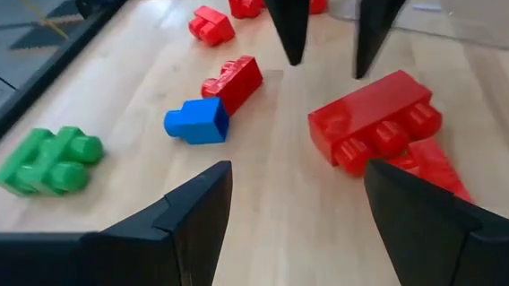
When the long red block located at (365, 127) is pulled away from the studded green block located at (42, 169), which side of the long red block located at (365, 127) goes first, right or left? Right
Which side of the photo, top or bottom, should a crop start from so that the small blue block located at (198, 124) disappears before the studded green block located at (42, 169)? Top
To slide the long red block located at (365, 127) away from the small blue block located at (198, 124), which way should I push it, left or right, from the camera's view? Right
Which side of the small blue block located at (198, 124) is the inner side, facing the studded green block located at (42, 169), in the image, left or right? Left
